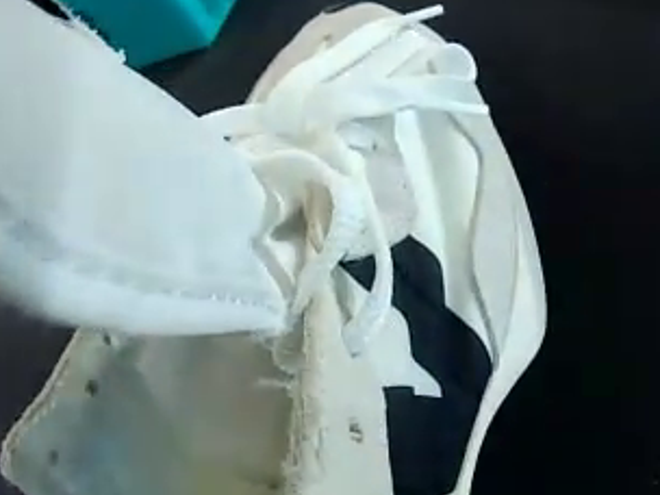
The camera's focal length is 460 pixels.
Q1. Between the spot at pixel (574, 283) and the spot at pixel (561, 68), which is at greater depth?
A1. The spot at pixel (561, 68)

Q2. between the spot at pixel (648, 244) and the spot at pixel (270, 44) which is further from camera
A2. The spot at pixel (270, 44)

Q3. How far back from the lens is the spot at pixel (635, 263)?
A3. 17.1 cm

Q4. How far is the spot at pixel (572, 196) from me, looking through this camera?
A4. 19.3 cm

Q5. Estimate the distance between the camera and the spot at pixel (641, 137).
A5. 19.0 cm

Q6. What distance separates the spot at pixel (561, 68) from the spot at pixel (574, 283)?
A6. 12.8 cm

